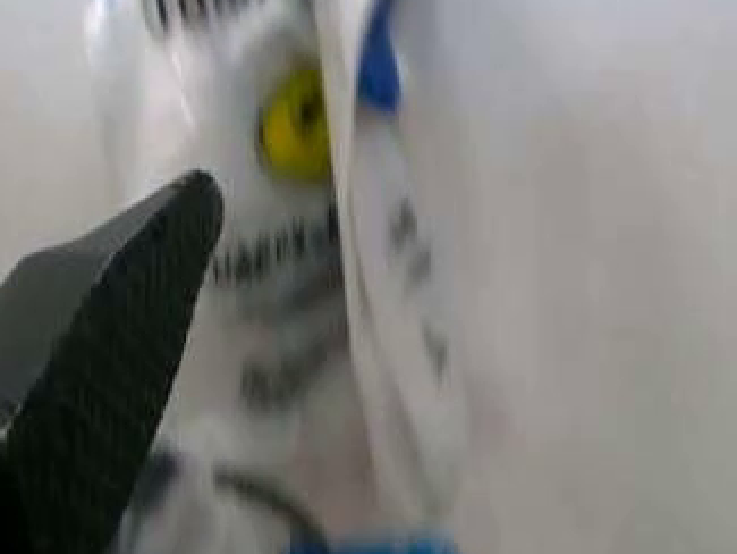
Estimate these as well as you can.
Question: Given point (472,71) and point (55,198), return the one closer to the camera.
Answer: Point (472,71)

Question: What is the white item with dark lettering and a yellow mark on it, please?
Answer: A plastic bag

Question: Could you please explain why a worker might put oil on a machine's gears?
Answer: Oil reduces friction, so the gears turn smoothly and wear out more slowly.

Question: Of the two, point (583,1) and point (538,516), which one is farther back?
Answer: Point (538,516)

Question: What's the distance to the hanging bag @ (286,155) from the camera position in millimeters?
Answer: 502 millimetres

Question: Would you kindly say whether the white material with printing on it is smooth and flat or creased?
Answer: Creased

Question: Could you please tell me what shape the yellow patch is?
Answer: Round, like a circle

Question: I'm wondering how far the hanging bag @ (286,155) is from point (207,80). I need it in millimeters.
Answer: 62 millimetres

